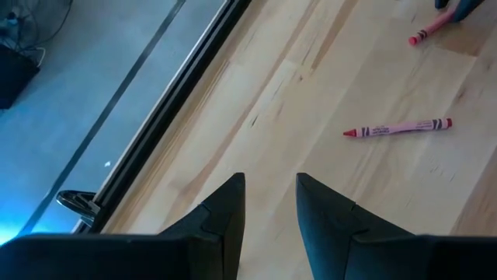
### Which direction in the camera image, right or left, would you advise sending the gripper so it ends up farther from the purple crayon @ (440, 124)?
Left.

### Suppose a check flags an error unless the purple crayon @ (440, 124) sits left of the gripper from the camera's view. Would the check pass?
No.

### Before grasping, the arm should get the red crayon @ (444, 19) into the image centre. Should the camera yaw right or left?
Right.

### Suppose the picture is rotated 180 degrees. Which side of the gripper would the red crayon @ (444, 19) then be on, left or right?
Left.

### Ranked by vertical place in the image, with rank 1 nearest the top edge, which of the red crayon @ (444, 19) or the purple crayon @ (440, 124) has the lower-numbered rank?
The red crayon.

